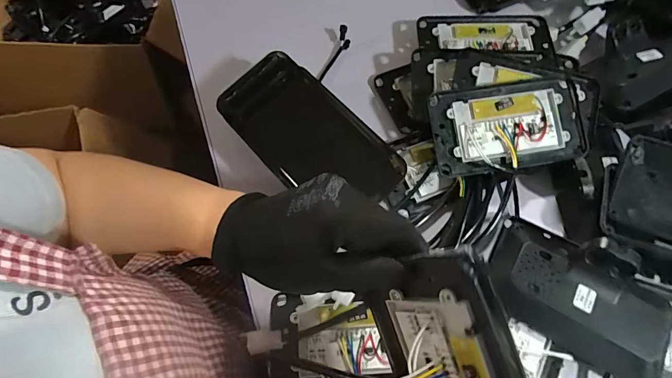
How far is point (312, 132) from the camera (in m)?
0.366
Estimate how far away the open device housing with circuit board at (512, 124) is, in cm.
39.5
